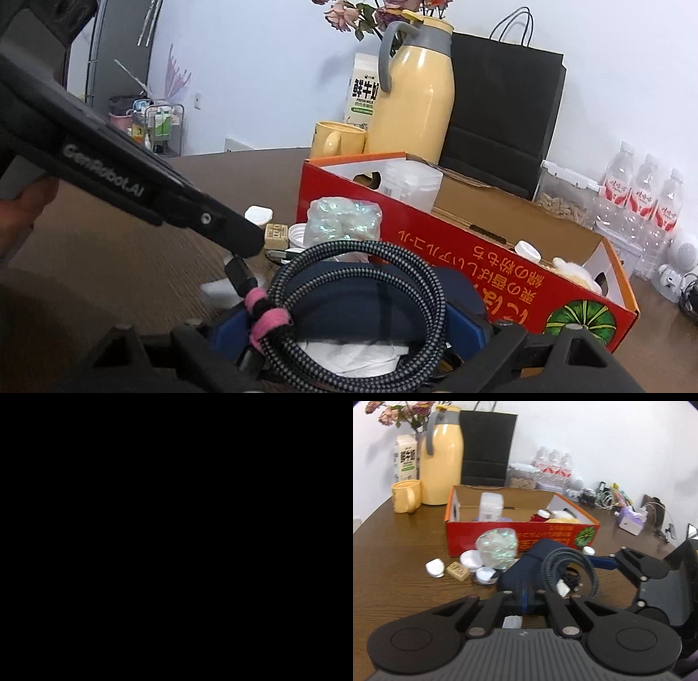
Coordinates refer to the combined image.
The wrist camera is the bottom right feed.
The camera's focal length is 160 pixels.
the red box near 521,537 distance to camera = 29 cm
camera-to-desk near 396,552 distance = 24 cm
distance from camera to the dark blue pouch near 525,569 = 22 cm
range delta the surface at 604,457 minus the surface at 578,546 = 36 cm
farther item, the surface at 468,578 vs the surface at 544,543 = the surface at 544,543
